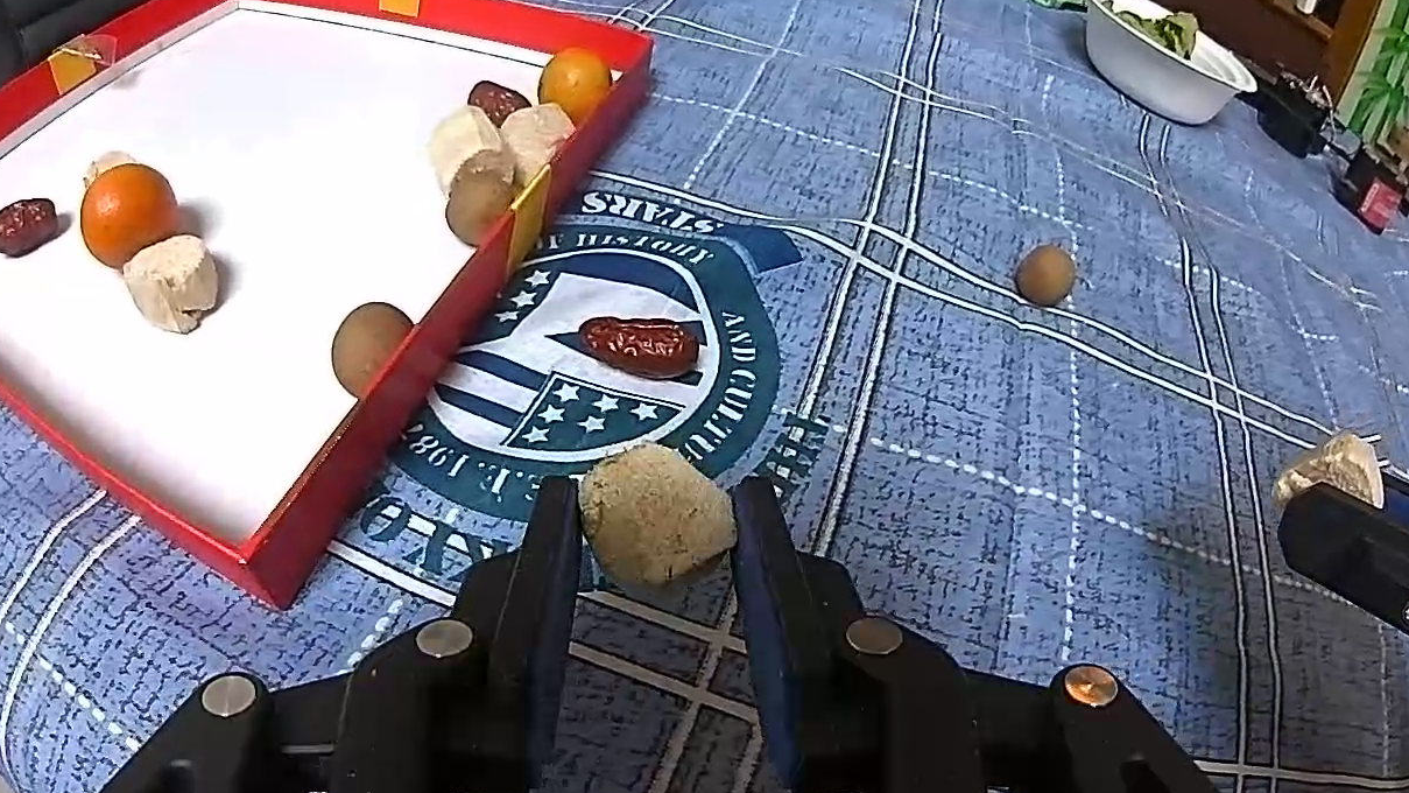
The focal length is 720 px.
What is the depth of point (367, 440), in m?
0.158
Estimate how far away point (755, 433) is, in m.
0.190
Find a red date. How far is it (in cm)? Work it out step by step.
Position in the image: (640, 346)
Edge pixels: (579, 347), (699, 350)
Apparent span = sqrt((699 - 579)**2 + (350 - 347)**2) = 120 px
Physical span ~ 3.3 cm
Distance = focal length * physical span / apparent span = 720 * 3.3 / 120 = 19.8 cm
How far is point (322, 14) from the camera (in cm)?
33.5
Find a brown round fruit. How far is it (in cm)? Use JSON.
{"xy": [1045, 273], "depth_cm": 22.6}
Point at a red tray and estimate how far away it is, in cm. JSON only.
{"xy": [265, 547], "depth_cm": 12.5}
